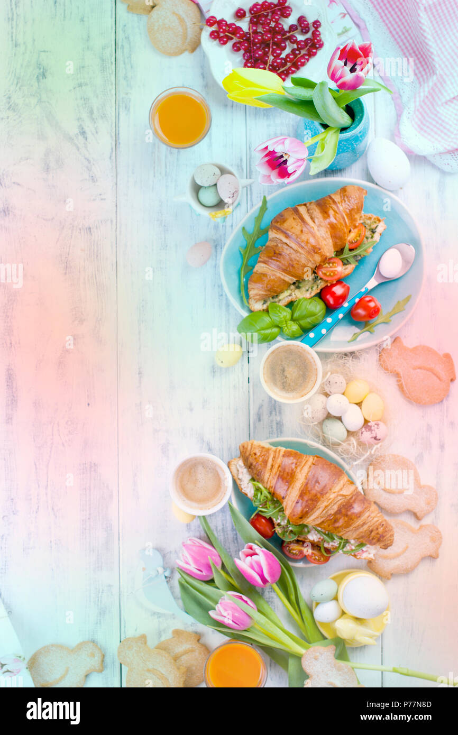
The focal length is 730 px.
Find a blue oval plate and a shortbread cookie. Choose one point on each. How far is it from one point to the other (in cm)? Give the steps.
Blue oval plate: pixel (362, 269), depth ≈ 75.4 cm
Shortbread cookie: pixel (406, 549), depth ≈ 76.3 cm
Offset across the image ≈ 29.6 cm
Depth offset = 76.3 - 75.4 = 0.9 cm
Total distance = sqrt(offset across the image^2 + depth offset^2) = sqrt(29.6^2 + 0.9^2) = 29.6 cm
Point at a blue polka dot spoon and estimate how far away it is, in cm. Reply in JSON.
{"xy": [369, 285], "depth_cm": 74.4}
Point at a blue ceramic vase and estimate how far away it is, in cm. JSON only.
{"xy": [346, 137], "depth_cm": 69.8}
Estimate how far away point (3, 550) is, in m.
0.78
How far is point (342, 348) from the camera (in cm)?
74.4
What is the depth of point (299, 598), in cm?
74.1
